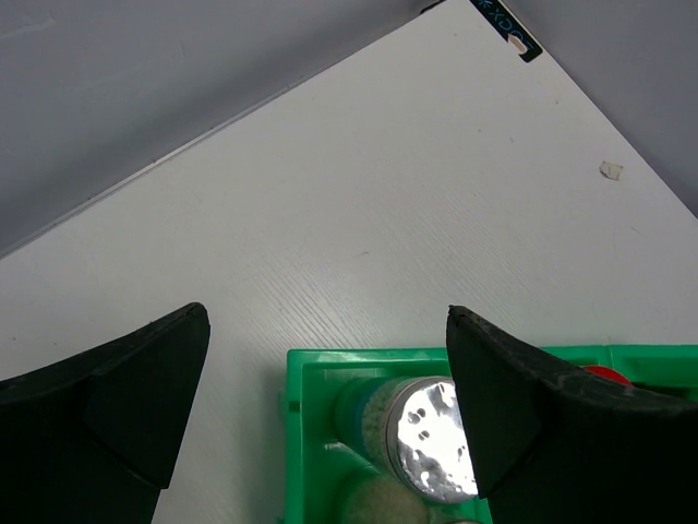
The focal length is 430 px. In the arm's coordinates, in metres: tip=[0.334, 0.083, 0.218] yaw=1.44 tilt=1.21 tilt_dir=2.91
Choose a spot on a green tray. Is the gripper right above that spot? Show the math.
Green tray: pixel (319, 461)
Where the gripper would land: (266, 363)
Gap right in the image ≈ 0.044 m
Gap up in the image ≈ -0.073 m
Image right, in the arm's axes = (cos(yaw), sin(yaw)) = (cos(1.44), sin(1.44)) = (0.130, 0.991)
Image up, in the arm's axes = (-sin(yaw), cos(yaw)) = (-0.991, 0.130)
Move = gap right * image right + gap up * image up = 0.044 * (0.130, 0.991) + (-0.073) * (-0.991, 0.130) = (0.078, 0.034) m
Goal = tip + move = (0.334, 0.083) + (0.078, 0.034) = (0.412, 0.117) m
Length of the move = sqrt(0.078^2 + 0.034^2) = 0.085 m
Lined up (within 0.02 m)? 0.085 >= 0.02, so no
